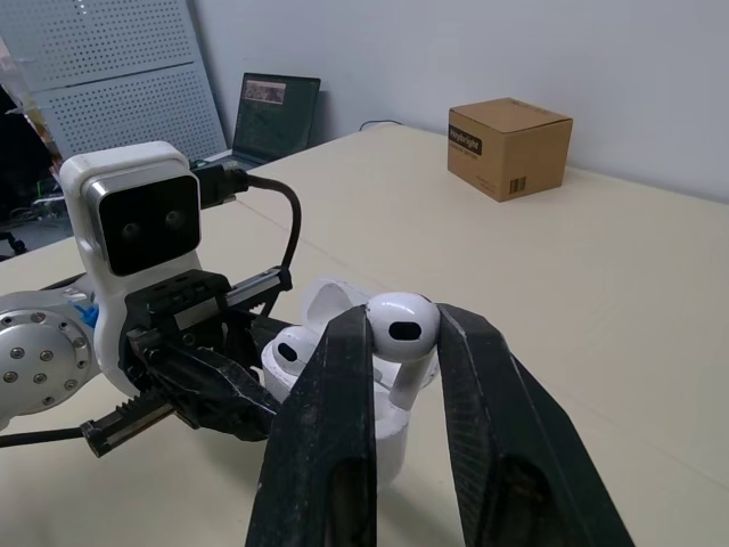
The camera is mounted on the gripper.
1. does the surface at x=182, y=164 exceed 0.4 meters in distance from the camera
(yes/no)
No
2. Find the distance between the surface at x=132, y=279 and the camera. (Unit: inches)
~7.3 inches
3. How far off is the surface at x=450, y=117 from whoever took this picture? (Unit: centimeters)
~64.3 centimeters
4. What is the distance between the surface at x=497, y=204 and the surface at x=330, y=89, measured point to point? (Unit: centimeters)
~71.0 centimeters
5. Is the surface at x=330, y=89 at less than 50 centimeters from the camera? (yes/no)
No
